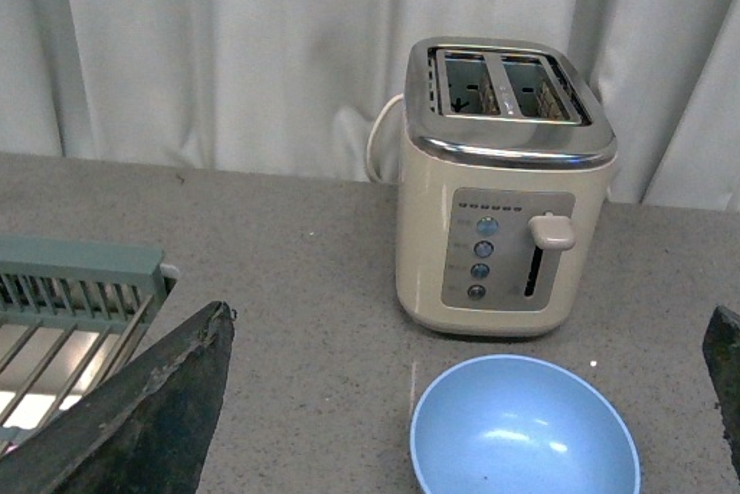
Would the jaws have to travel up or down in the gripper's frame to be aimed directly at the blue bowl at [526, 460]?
down
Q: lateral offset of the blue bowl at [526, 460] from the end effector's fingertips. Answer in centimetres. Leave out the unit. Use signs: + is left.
-7.0
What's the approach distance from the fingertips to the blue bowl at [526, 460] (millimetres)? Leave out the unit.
174
